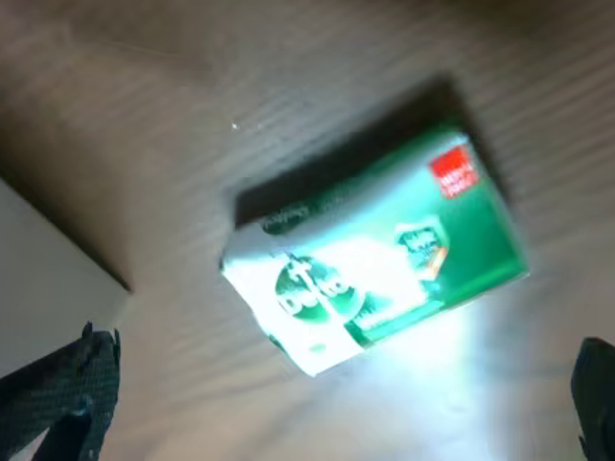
Estimate depth: the green soap box.
About 139 mm.
How wide does the hand have to open to take the green soap box?
About 51 mm.
Length of the green soap box?
About 86 mm.
